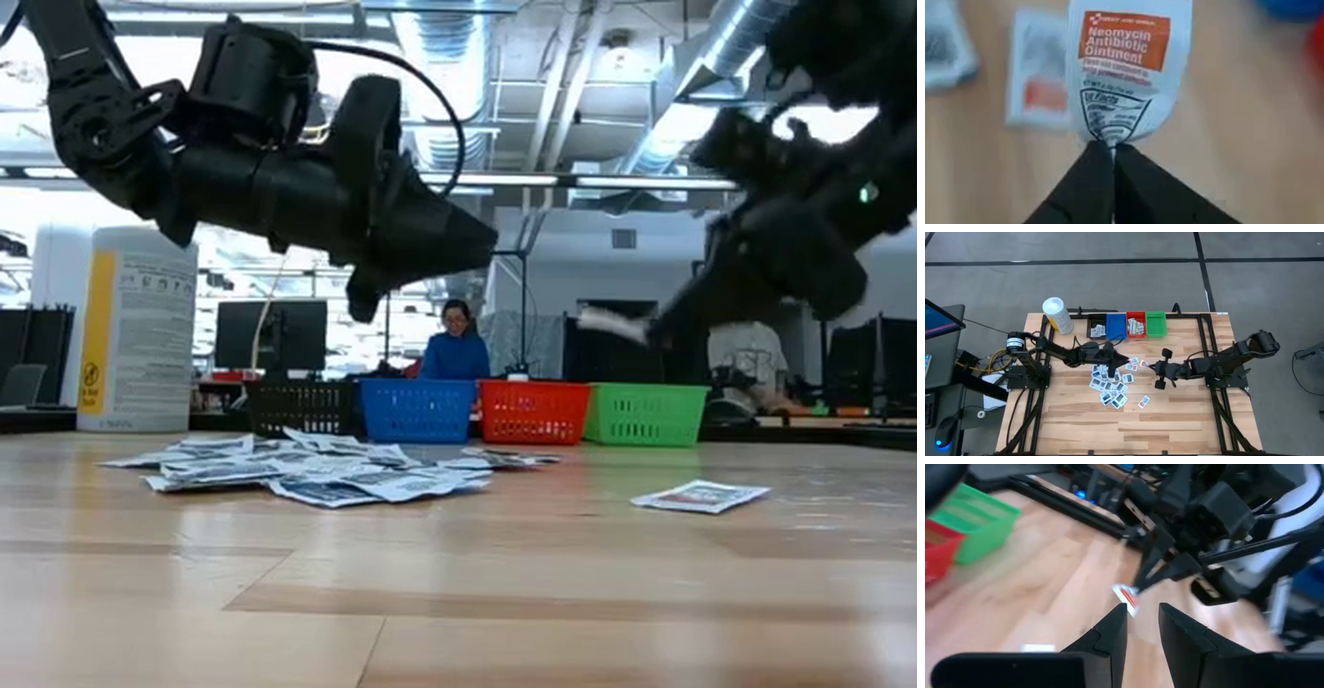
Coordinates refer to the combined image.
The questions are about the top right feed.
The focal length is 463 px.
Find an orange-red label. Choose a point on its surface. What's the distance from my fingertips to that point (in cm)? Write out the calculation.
Where the fingertips would meet: at (1111, 160), depth ≈ 10.9 cm
Orange-red label: at (1124, 39), depth ≈ 11.0 cm
Ahead = object depth - fingertip depth = 11.0 - 10.9 = 0.1 cm
Right of the fingertips ≈ 0.3 cm
Down from the fingertips ≈ -2.9 cm
Total distance = √(ahead² + right² + down²) = √(0.1² + 0.3² + (-2.9)²) = 2.9 cm
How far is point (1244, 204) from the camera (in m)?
0.214
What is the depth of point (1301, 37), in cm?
29.8
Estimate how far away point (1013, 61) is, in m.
0.221
